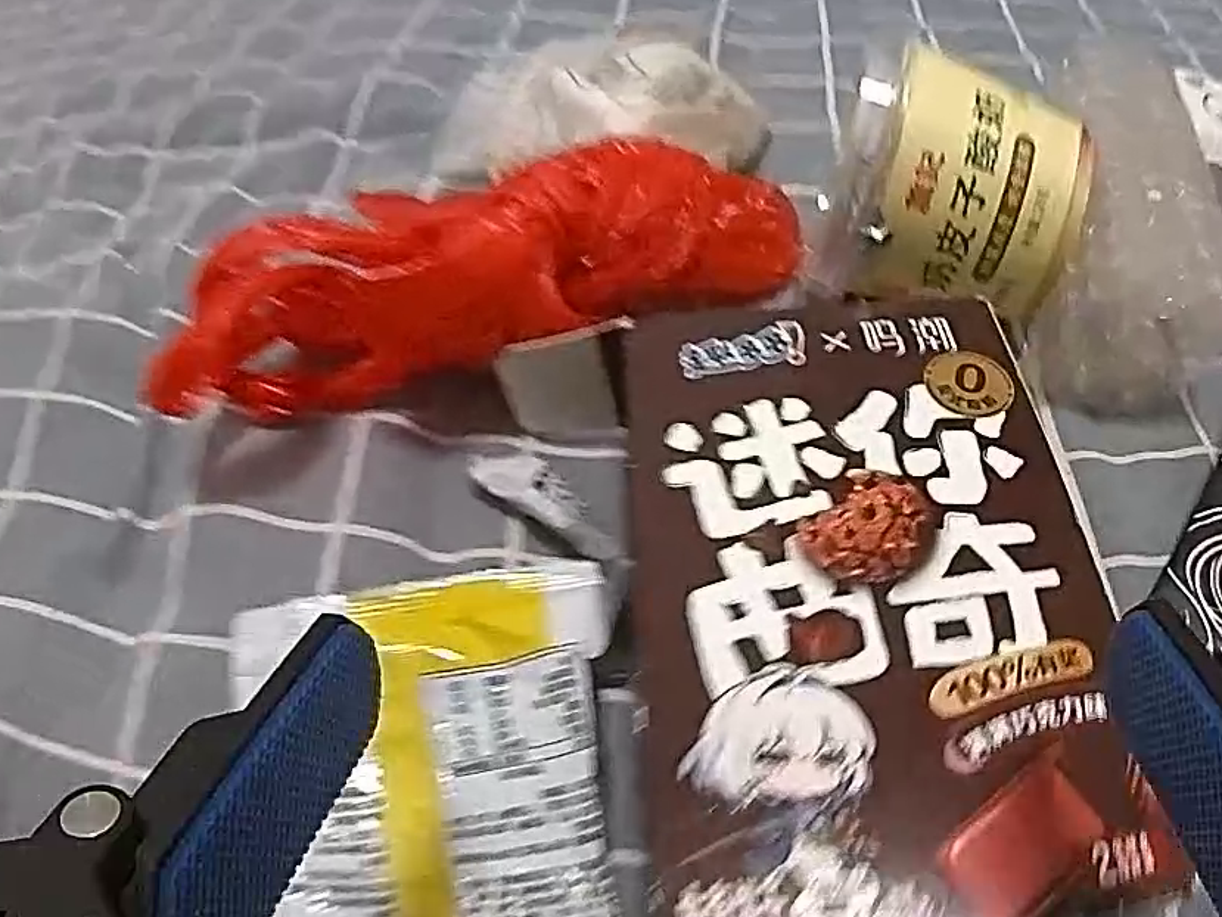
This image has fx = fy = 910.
**Could a parallel gripper set to 0.02 m close around the red bag @ (603, 230)?**
nope

